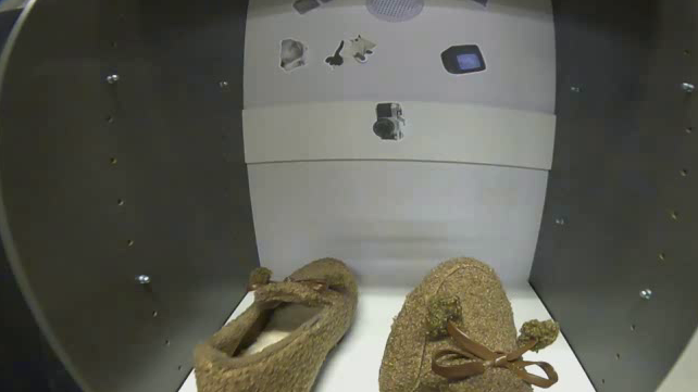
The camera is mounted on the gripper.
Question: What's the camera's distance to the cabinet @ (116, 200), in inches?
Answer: ~7.9 inches

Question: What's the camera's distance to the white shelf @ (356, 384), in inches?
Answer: ~9.1 inches

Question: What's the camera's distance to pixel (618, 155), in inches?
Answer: ~8.3 inches

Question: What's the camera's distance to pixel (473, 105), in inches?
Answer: ~13.9 inches

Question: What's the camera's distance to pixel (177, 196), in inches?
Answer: ~10.8 inches

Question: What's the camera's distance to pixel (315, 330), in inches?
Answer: ~8.4 inches

